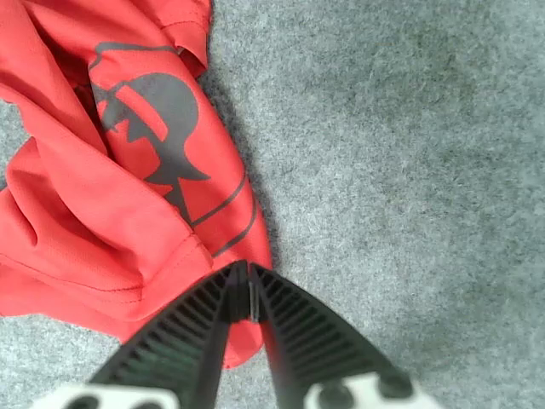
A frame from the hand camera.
- So how far away from us is the red shirt @ (110, 197) in this picture, in m? Leave out the unit.
= 0.186
- So how far away from us is the surface at (324, 78) in this picture, in m? Leave out the unit.
= 0.212
- So how far away from us is the surface at (483, 66) in this picture, in m? Leave out the unit.
= 0.208
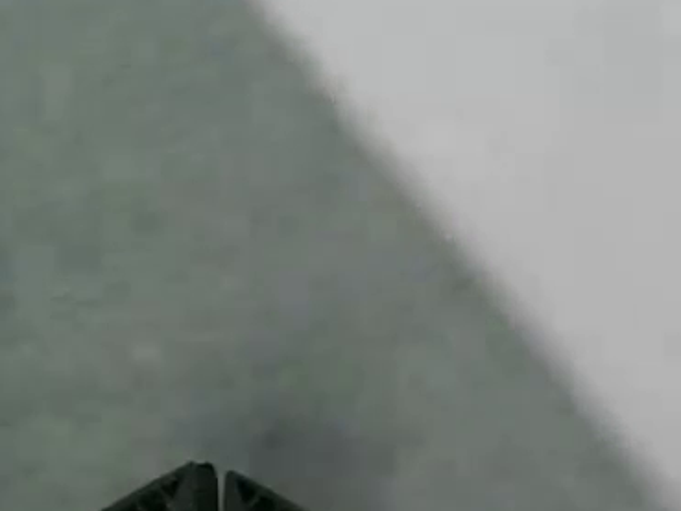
- So how far away from us is the surface at (78, 476) in this picture, in m? Leave out the unit.
= 0.281
- So how far away from us is the surface at (541, 417) in this picture, in m? Leave out the unit.
= 0.452
- So how far away from us is the surface at (408, 233) in this picture, in m? Leave out the unit.
= 0.414
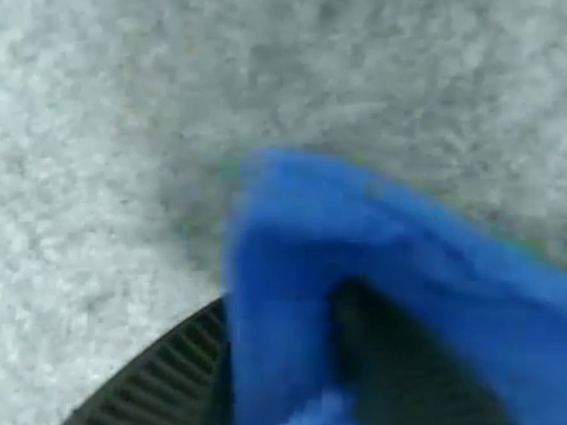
- So how far away from us is the blue cloth @ (405, 275) in this picture, in m? Leave out the unit.
= 0.118
- So how far away from us is the surface at (171, 123) in this picture, in m? Leave out the unit.
= 0.117
- So how far away from us is the surface at (58, 156) in this picture, in m? Leave out the unit.
= 0.120
